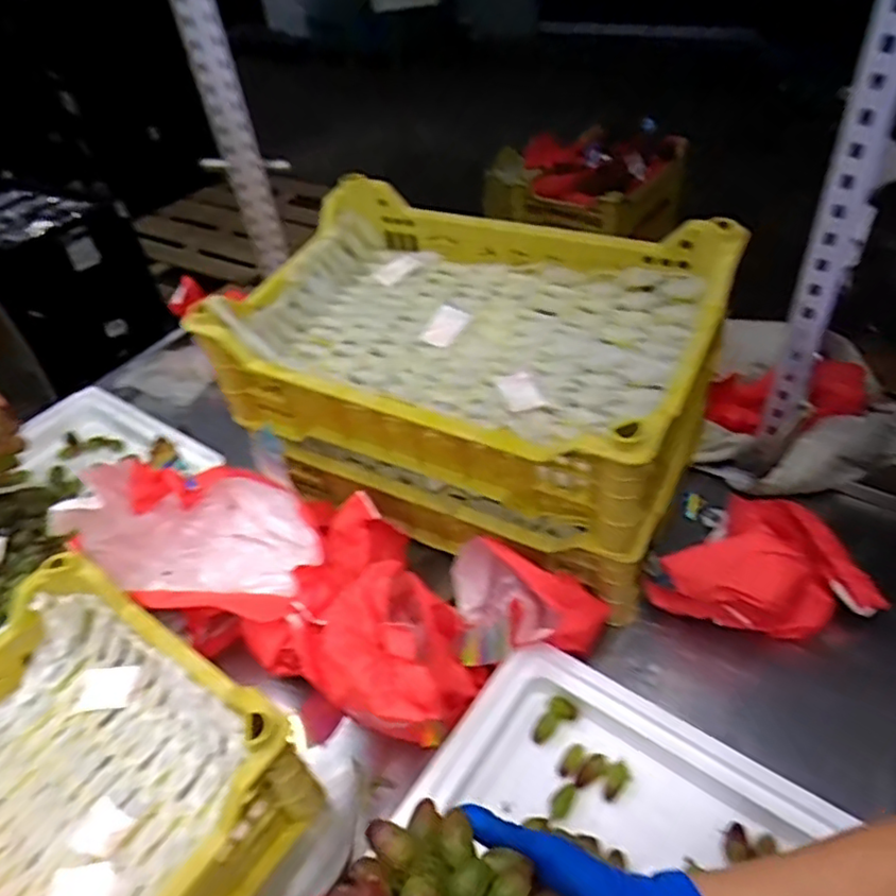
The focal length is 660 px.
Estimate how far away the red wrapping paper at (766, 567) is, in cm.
61.2
